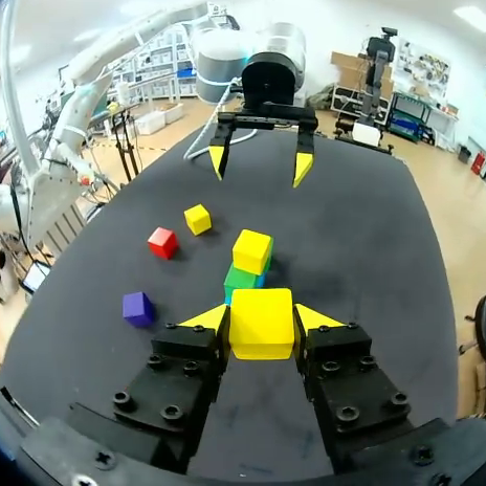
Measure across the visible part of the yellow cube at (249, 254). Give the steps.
True span: about 4.1 cm
Endpoints: (244, 271), (257, 233)
Span in pixels = sqrt((257 - 244)^2 + (271 - 233)^2) = 40 px
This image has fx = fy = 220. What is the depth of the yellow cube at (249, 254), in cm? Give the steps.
Distance = focal length * true span / span in pixels = 220 * 4.1 / 40 = 22.5 cm
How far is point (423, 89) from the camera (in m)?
2.827
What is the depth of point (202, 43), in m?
0.295
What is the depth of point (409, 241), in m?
0.349
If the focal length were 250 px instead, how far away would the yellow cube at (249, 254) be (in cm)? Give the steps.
Distance = focal length * true span / span in pixels = 250 * 4.1 / 40 = 25.6 cm
